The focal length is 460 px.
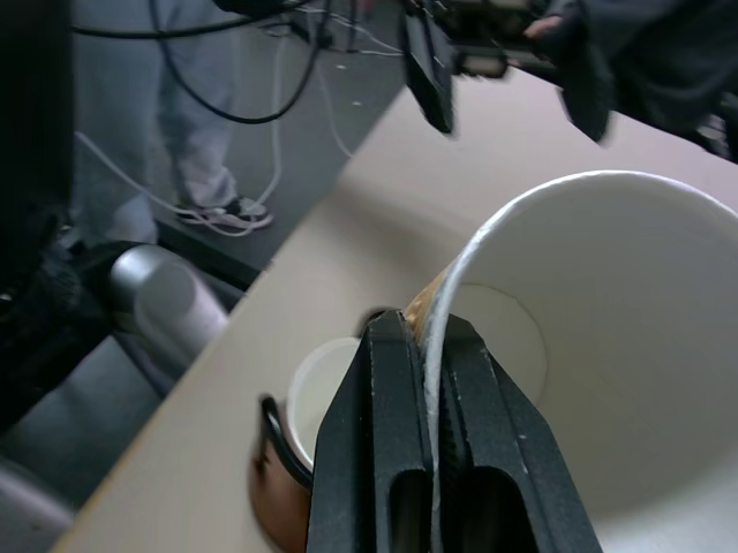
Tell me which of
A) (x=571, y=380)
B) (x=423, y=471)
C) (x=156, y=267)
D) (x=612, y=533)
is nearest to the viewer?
(x=423, y=471)

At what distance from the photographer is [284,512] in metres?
0.260

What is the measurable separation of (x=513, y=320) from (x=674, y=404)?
47mm

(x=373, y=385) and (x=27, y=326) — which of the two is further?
(x=27, y=326)

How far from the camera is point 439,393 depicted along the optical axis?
0.069 metres

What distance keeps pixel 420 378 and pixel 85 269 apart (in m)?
0.443

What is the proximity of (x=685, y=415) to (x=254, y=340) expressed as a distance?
0.877ft

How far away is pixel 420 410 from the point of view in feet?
0.206

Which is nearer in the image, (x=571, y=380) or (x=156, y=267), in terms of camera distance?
(x=571, y=380)

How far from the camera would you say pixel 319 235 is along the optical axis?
0.391 metres

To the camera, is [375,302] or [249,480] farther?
[375,302]

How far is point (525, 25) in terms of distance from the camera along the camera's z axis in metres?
0.230

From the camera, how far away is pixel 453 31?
23.3cm

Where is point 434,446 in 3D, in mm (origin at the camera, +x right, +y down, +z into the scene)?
(10, 25, 65)

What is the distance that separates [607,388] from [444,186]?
0.360 m

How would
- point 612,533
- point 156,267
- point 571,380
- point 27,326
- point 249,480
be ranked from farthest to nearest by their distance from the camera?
point 156,267
point 27,326
point 249,480
point 571,380
point 612,533

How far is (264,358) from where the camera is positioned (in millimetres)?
319

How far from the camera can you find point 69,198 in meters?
0.316

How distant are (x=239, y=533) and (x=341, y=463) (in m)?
0.241

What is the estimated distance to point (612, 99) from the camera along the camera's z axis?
0.204 meters

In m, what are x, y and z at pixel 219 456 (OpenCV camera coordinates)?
(-0.088, 0.111, 0.277)

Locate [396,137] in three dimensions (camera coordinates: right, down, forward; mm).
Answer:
(36, -150, 492)

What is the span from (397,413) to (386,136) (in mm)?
461
